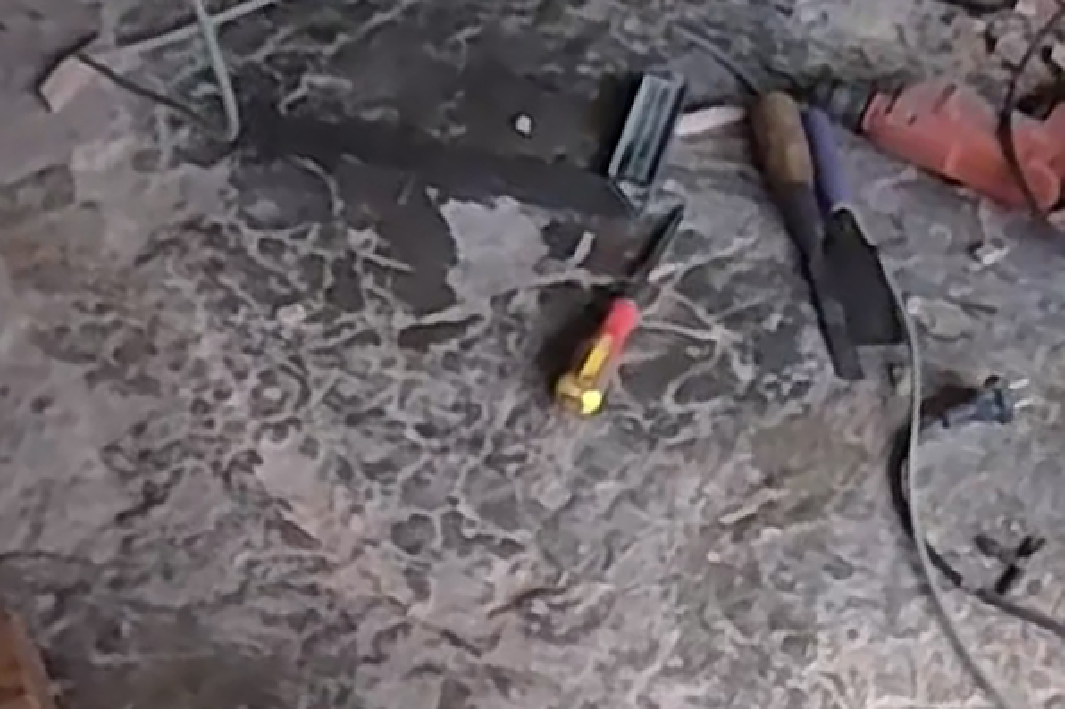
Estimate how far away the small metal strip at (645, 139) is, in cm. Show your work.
Edge pixels: (670, 73), (626, 201)
True size parallel to the image plane: about 11.0 cm
Apparent size = sqrt((670 - 626)^2 + (201 - 73)^2) = 135 px
Focal length: about 1440 px
Distance from the camera = focal length * true size / apparent size = 1440 * 11.0 / 135 = 117.3 cm
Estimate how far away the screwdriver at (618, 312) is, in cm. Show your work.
Edge pixels: (675, 207), (580, 416)
True size parallel to the image plane: about 16.9 cm
Apparent size = sqrt((675 - 580)^2 + (416 - 207)^2) = 230 px
Distance from the camera = focal length * true size / apparent size = 1440 * 16.9 / 230 = 105.8 cm
